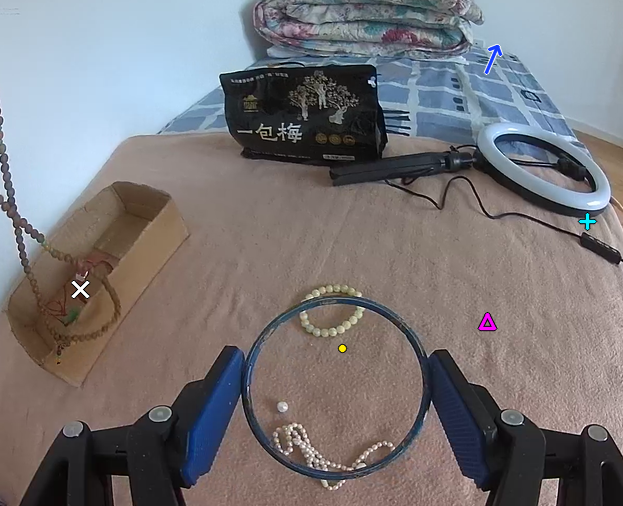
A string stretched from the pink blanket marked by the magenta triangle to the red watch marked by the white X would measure 0.44 m.
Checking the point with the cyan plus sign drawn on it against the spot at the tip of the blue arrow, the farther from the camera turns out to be the spot at the tip of the blue arrow.
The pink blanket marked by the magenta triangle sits 0.27 m from the camera.
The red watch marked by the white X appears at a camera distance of 0.30 m.
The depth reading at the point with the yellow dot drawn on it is 0.28 m.
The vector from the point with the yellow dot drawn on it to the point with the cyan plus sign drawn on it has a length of 0.39 m.
